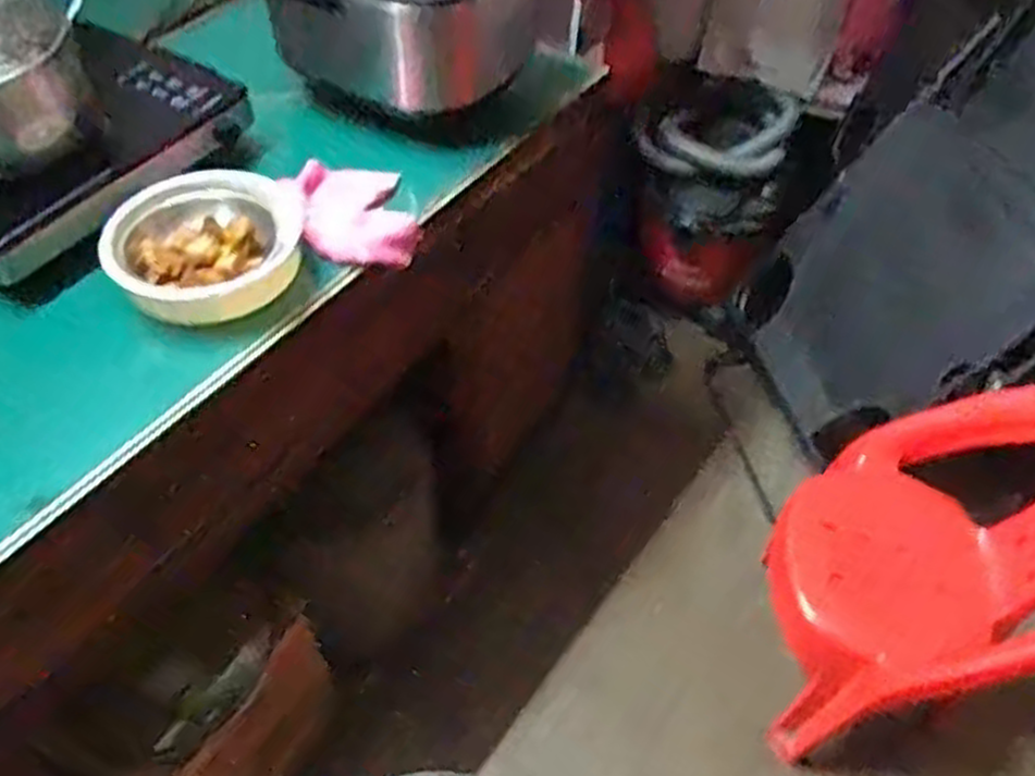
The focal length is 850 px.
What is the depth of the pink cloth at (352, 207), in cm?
102.1
